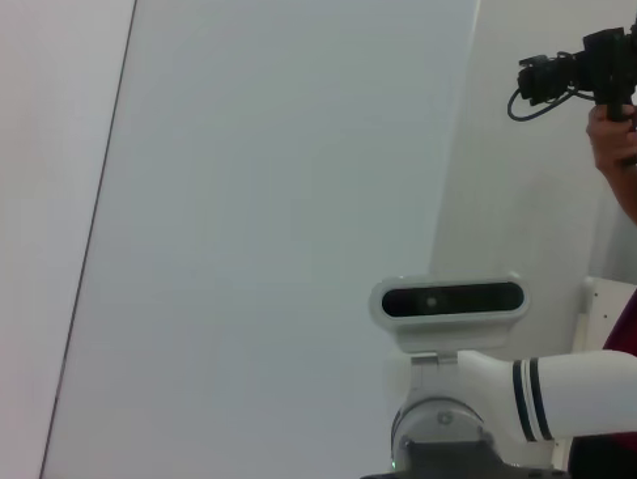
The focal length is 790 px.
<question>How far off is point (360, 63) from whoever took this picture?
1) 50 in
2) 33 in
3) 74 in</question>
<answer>2</answer>
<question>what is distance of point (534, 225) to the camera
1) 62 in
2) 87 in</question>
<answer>1</answer>
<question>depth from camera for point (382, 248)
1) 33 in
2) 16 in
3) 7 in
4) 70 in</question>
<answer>1</answer>
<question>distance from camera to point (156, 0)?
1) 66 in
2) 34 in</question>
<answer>2</answer>
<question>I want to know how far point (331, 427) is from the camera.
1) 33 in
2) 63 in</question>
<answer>1</answer>
